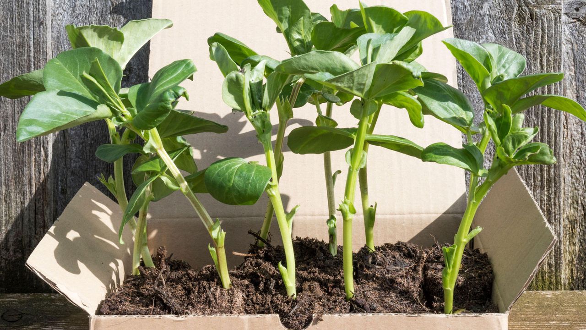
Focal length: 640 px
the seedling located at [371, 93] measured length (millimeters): 189
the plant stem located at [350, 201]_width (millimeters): 6
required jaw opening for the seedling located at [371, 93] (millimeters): 99
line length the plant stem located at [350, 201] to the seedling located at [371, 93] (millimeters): 75
